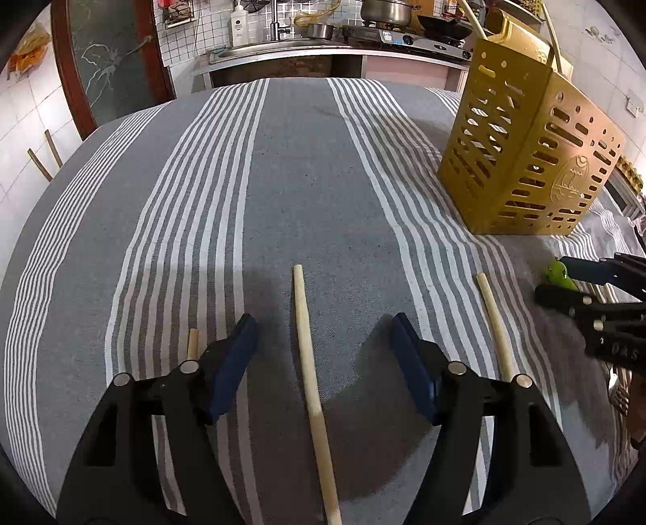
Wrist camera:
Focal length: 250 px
The striped cloth at (x=282, y=170) closer than 100 mm to the lens? Answer in JSON. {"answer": false}
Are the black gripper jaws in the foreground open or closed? Open
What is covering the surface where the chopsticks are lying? A striped tablecloth
camera to the spot at (x=260, y=88) distance pls
(Unit: mm) Answer in JSON. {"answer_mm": 293}
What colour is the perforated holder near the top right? The perforated holder is gold.
Report the point-to-point distance between the spot at (x=338, y=98) and the spot at (x=145, y=433). (Unit: mm) Answer in JSON. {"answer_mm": 347}
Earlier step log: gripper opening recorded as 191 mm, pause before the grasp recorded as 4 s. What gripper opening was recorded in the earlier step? 191 mm
